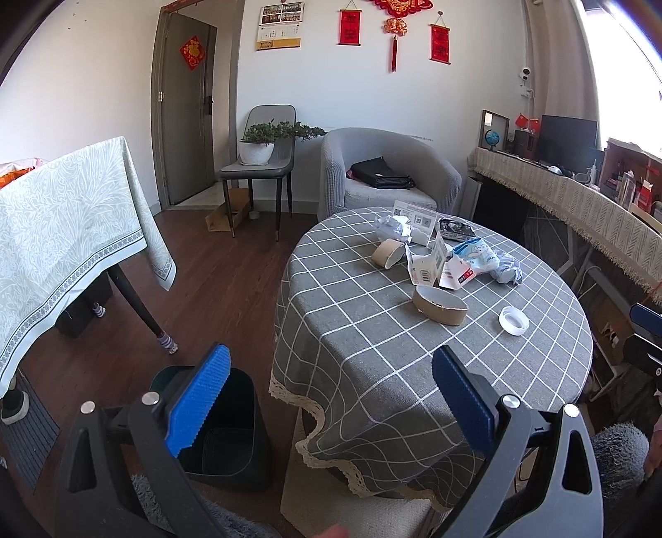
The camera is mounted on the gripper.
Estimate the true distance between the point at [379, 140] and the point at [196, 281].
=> About 1376 mm.
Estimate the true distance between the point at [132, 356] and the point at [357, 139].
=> About 1644 mm.
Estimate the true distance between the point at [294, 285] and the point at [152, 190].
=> About 2324 mm.
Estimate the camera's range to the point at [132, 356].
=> About 716 mm.
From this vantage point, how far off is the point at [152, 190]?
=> About 1813 mm.
